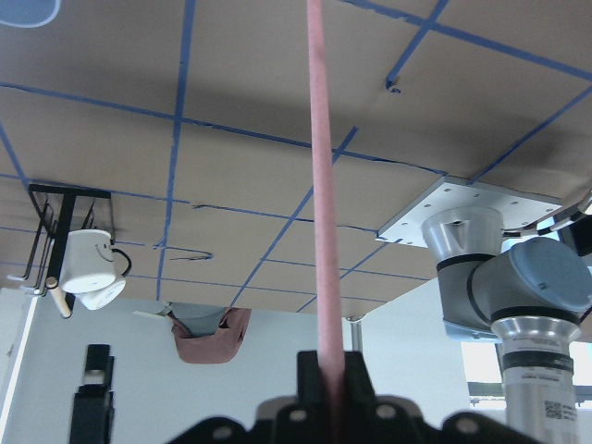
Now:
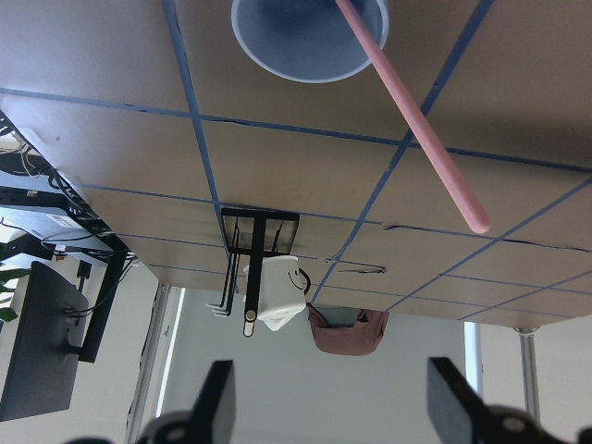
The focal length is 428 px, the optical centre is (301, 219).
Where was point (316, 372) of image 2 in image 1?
[179, 384]
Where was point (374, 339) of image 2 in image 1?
[234, 343]
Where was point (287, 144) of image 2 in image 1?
[74, 114]
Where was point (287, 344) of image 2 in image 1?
[148, 358]
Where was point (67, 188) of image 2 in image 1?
out of view
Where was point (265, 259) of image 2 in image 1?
[71, 232]
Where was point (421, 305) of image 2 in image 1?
[259, 297]
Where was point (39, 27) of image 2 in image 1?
out of view
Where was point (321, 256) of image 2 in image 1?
[147, 242]
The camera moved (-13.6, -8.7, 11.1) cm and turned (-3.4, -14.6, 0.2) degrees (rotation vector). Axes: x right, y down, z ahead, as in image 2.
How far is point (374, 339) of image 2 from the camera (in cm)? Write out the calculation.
Match in image 1: (234, 343)
Lens distortion: small
With the camera's turn undone = (234, 343) rotated by (3.4, 14.6, -0.2) degrees = (344, 315)
Shift in x = 344 - 374 = -30 px
Pixels from centre = 344 - 301 = 43 px
Depth = (focal length * move right - pixels from centre * move ahead) / shift = (428 * (-13.6) - 43 * 11.1) / (-30) = (-5820.8 - 477.3) / (-30) = -6298.1 / (-30) = 209.9 cm
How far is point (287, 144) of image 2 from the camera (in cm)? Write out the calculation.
Match in image 1: (74, 114)
Lens distortion: small
With the camera's turn undone = (74, 114) rotated by (3.4, 14.6, -0.2) degrees = (197, 98)
Shift in x = 197 - 287 = -90 px
Pixels from centre = 197 - 301 = -104 px
Depth = (focal length * move right - pixels from centre * move ahead) / shift = (428 * (-13.6) - (-104) * 11.1) / (-90) = (-5820.8 - (-1154.4)) / (-90) = -4666.4 / (-90) = 51.8 cm
